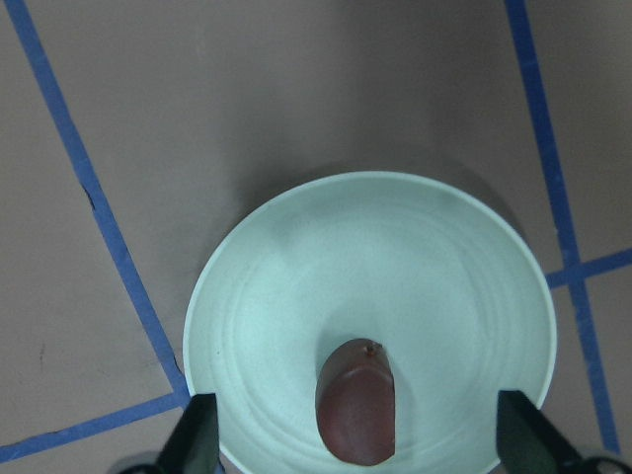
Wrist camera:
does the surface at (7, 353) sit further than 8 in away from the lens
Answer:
yep
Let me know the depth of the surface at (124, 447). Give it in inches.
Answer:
11.1 in
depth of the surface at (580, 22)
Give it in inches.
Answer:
9.2 in
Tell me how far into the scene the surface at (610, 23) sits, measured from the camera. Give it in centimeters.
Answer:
23.5 cm
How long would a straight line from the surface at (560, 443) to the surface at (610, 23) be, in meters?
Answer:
0.222 m
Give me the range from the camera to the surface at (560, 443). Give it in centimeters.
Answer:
11.3 cm
